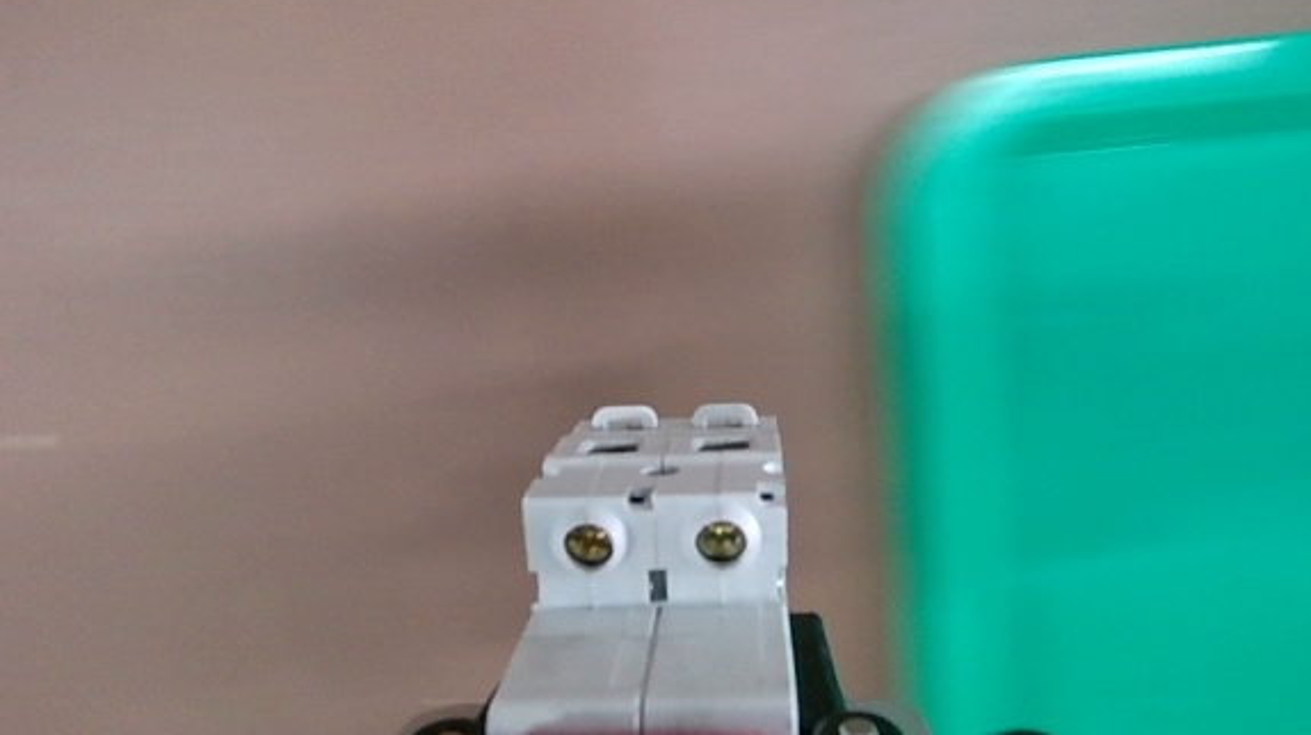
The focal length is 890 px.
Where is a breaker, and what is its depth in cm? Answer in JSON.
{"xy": [642, 711], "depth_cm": 10.6}
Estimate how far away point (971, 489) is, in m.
0.247
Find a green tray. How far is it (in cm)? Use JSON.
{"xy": [1170, 265], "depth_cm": 24.0}
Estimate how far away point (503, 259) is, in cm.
25.1
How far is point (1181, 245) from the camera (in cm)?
23.9
